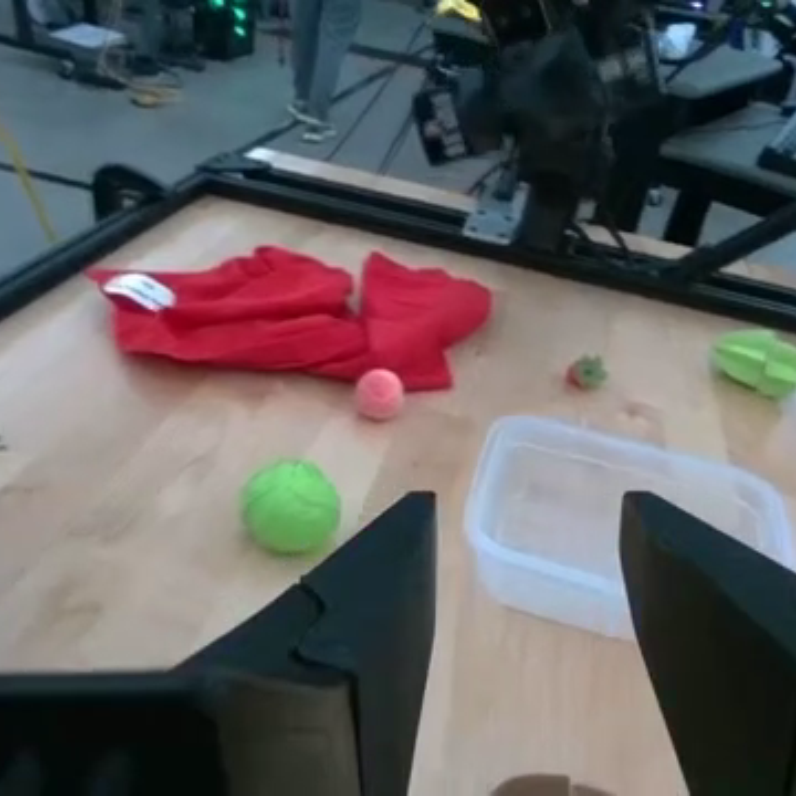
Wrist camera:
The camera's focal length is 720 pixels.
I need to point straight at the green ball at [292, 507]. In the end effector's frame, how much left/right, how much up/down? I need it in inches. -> Move 4.0 in left and 4.7 in down.
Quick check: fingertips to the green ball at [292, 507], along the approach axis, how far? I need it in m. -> 0.233 m ahead.
